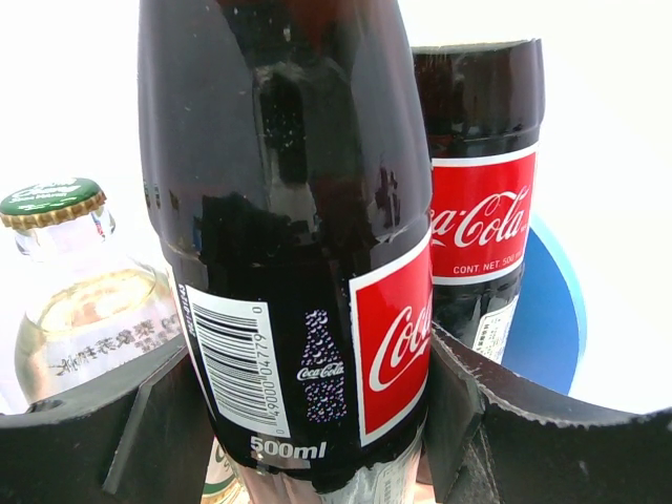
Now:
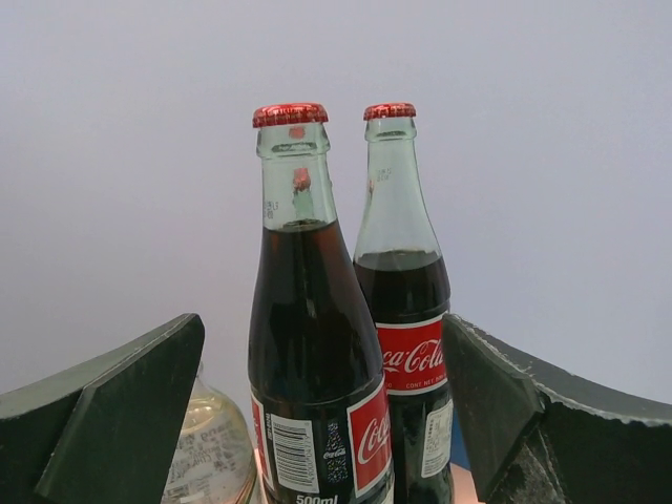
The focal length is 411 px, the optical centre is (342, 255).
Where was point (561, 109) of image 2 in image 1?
out of view
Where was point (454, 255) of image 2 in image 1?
hidden
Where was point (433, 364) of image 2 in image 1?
[502, 236]
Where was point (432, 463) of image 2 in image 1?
hidden
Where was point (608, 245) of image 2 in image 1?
out of view
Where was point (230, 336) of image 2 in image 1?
hidden
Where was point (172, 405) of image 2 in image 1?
on the gripper
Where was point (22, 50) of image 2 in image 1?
out of view
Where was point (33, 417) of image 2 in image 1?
on the gripper
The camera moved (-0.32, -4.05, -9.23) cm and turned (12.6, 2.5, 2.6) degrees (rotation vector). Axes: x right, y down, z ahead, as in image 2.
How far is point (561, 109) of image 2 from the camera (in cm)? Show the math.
Match in image 1: out of view, so can't triangulate
Estimated depth ≈ 50.0 cm
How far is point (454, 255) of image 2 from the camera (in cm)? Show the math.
Match in image 1: hidden, so can't triangulate
Estimated depth ≈ 54.3 cm
